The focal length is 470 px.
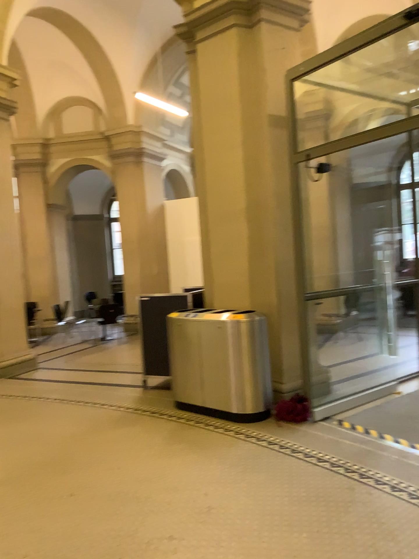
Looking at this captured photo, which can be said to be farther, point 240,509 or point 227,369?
point 227,369

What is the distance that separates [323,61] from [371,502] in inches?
137

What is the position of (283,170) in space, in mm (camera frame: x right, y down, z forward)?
(747, -1095, 4742)

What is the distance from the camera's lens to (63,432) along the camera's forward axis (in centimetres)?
439

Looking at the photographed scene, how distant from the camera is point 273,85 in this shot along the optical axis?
4836 millimetres

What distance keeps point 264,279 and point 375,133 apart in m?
1.87

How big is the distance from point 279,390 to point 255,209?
191 centimetres

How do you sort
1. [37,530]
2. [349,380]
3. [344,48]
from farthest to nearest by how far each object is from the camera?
[349,380], [344,48], [37,530]

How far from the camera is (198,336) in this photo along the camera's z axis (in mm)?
4625

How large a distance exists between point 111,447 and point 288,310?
211 cm

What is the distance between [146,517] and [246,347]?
1.87m

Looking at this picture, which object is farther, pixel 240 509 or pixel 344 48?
pixel 344 48

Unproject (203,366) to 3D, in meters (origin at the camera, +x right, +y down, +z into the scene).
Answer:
(-0.07, 0.88, 4.62)

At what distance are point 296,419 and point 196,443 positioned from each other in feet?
3.07

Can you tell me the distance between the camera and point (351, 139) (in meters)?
3.91

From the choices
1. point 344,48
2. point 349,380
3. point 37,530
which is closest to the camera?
point 37,530

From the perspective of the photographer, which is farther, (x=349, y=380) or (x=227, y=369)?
(x=349, y=380)

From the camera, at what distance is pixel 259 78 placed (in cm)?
487

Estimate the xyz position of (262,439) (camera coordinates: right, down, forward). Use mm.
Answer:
(435, 1359, 3932)

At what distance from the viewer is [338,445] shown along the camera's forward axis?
369 centimetres

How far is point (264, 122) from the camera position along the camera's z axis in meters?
4.84

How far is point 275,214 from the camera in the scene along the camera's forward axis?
4.85 metres

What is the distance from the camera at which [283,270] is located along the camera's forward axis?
4.77 meters
